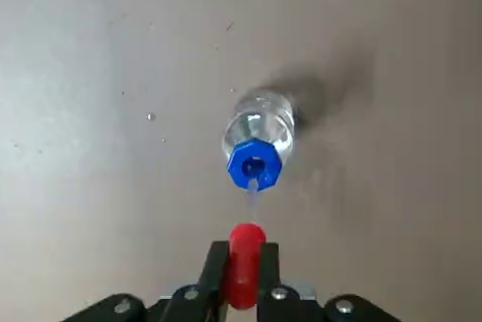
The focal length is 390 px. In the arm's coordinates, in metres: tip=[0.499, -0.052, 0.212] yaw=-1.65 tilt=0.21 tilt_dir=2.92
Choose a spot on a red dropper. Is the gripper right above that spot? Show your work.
Red dropper: pixel (244, 264)
Going straight down, the gripper lands at: (246, 261)
Gap right in the image ≈ 0.000 m
Gap up in the image ≈ 0.009 m
Image right, in the arm's axes = (cos(yaw), sin(yaw)) = (cos(-1.65), sin(-1.65)) = (-0.079, -0.997)
Image up, in the arm's axes = (-sin(yaw), cos(yaw)) = (0.997, -0.079)
Move = gap right * image right + gap up * image up = 0.000 * (-0.079, -0.997) + 0.009 * (0.997, -0.079) = (0.009, -0.001) m
New position = tip + move = (0.499, -0.052) + (0.009, -0.001) = (0.508, -0.053) m
Length of the move = sqrt(0.009^2 + (-0.001)^2) = 0.009 m
Lined up (within 0.02 m)? 0.009 < 0.02, so yes
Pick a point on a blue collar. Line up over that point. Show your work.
Blue collar: pixel (253, 166)
Going straight down, the gripper lands at: (246, 261)
Gap right in the image ≈ -0.005 m
Gap up in the image ≈ -0.009 m, after correcting for the viewing angle (in raw pixels, the point is above the landing spot)
Image right, in the arm's axes = (cos(yaw), sin(yaw)) = (cos(-1.65), sin(-1.65)) = (-0.079, -0.997)
Image up, in the arm's axes = (-sin(yaw), cos(yaw)) = (0.997, -0.079)
Move = gap right * image right + gap up * image up = -0.005 * (-0.079, -0.997) + (-0.009) * (0.997, -0.079) = (-0.009, 0.006) m
New position = tip + move = (0.499, -0.052) + (-0.009, 0.006) = (0.490, -0.046) m
Length of the move = sqrt((-0.009)^2 + 0.006^2) = 0.011 m
Lined up already (within 0.02 m)? 0.011 < 0.02, so yes
